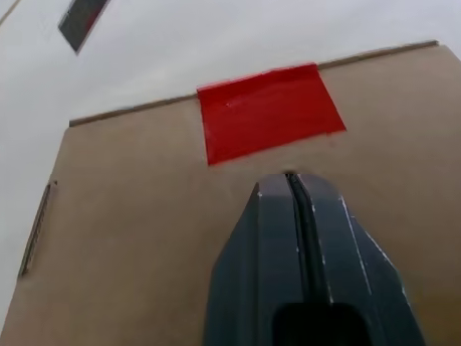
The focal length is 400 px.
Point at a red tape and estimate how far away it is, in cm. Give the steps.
Pixel: (269, 110)
Endpoints: (204, 127), (328, 95)
Size in pixels = sqrt((328 - 204)^2 + (127 - 95)^2) = 128 px
Physical size ≈ 4.3 cm
Distance from the camera = focal length * physical size / size in pixels = 400 * 4.3 / 128 = 13.4 cm
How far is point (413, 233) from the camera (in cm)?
9.6
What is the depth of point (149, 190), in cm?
11.8
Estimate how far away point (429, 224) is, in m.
0.097
